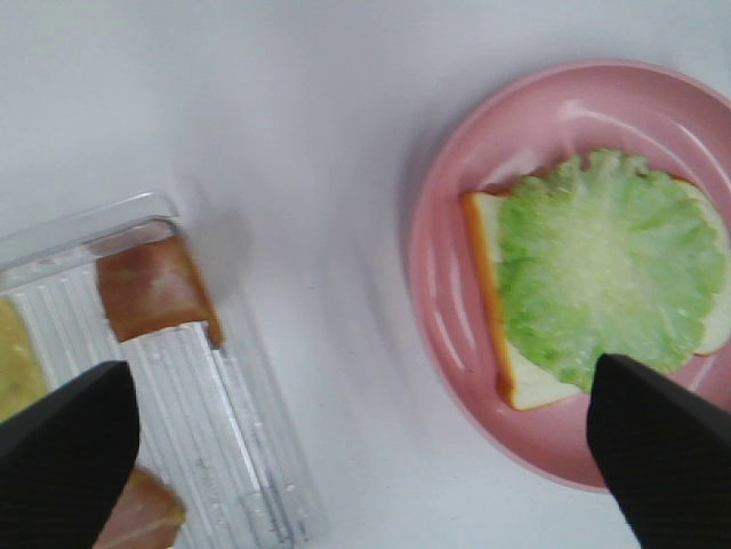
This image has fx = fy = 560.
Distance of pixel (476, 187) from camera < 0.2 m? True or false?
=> False.
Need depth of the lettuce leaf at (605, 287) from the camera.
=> 28.3 cm.
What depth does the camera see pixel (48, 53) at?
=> 28.0 cm.
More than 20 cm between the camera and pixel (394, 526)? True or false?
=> True.
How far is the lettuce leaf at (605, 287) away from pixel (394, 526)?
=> 16.6 cm.
